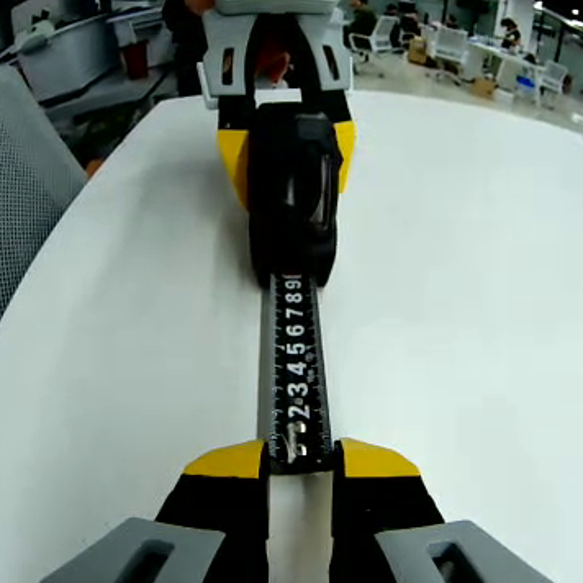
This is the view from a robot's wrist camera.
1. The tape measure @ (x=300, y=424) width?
2.1 centimetres
